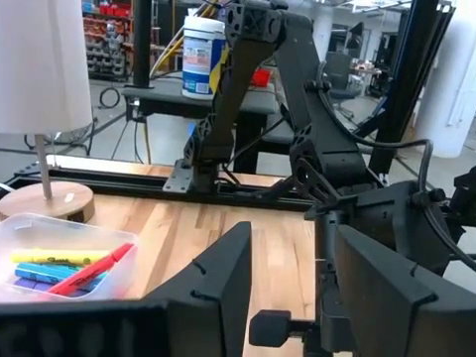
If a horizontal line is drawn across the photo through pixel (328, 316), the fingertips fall above it.
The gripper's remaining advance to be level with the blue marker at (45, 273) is 23.6 cm.
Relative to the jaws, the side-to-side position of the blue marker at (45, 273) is 28.8 cm left.
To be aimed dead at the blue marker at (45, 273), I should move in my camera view down.
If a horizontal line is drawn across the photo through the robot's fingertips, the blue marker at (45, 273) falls below it.
